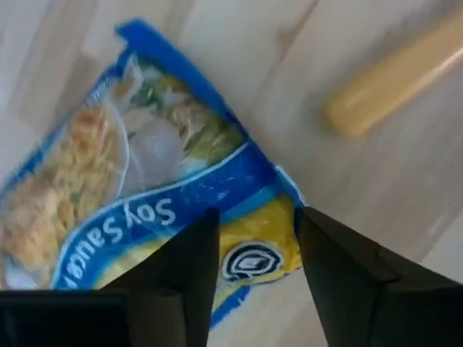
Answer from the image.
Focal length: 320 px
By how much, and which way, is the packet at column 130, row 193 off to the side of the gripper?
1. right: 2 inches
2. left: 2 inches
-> 2
